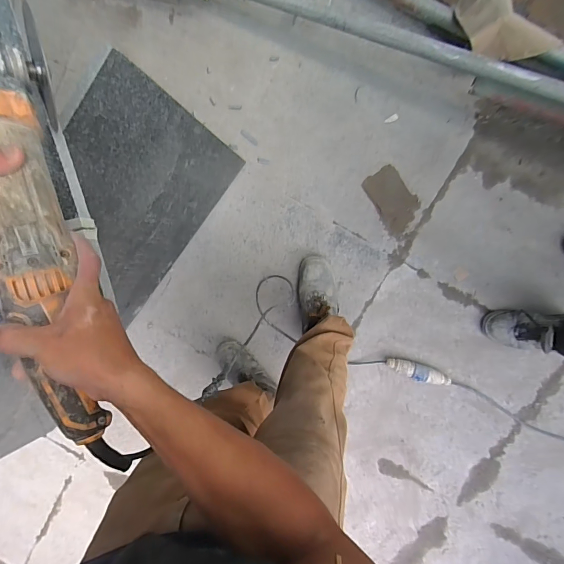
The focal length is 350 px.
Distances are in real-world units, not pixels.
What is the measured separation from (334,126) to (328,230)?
0.991 ft

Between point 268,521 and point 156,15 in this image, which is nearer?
point 268,521

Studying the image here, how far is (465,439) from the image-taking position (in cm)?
111.6

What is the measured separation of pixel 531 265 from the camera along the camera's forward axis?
103.9cm

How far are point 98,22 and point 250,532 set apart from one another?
4.339 feet

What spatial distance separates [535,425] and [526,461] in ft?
0.385

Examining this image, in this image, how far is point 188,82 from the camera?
3.449 feet

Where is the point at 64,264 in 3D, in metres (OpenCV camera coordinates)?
(-0.189, -0.015, 0.308)

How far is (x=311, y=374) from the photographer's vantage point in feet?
2.271

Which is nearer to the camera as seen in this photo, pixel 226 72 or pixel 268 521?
pixel 268 521

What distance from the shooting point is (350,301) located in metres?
1.116

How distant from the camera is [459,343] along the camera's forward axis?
1089mm

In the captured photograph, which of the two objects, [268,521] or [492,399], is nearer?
[268,521]

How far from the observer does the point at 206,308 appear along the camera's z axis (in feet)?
3.811

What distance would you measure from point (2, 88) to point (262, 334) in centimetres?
95.0

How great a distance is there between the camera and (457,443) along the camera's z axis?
1117mm

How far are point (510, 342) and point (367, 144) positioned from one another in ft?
2.347

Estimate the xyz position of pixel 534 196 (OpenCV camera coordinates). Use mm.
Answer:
(731, -248, 1025)

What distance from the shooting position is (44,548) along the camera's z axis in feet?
4.401

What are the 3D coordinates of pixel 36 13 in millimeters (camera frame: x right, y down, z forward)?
(-720, -788, 1038)

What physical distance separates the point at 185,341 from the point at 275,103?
31.50 inches
